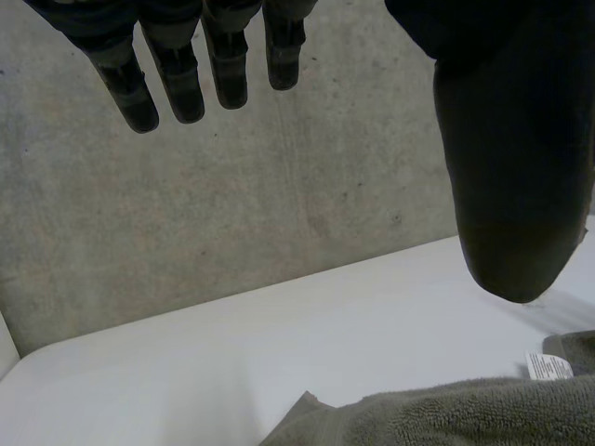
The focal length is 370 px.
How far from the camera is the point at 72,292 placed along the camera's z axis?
0.669 m

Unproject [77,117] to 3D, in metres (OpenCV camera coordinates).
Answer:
(-0.376, -0.185, 0.616)

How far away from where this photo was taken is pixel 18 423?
469mm

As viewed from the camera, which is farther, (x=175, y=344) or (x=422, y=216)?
(x=422, y=216)

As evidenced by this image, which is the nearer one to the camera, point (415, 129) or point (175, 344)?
point (175, 344)

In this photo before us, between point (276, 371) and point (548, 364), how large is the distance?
1.021 feet

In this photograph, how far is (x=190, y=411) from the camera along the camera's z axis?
42.8 cm

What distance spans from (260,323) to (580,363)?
0.430 meters

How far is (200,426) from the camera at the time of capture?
40.2 cm

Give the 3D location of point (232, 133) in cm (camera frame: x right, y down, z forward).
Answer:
(-12.3, -17.5, 68.6)

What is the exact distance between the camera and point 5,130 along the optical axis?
0.595m

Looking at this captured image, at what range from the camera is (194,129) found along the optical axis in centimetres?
66.7

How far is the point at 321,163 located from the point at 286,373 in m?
0.419

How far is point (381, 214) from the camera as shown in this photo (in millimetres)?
800

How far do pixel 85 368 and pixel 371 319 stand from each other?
1.490 ft

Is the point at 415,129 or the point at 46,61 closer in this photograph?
the point at 46,61

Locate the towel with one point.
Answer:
(464,419)

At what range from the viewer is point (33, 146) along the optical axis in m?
0.609
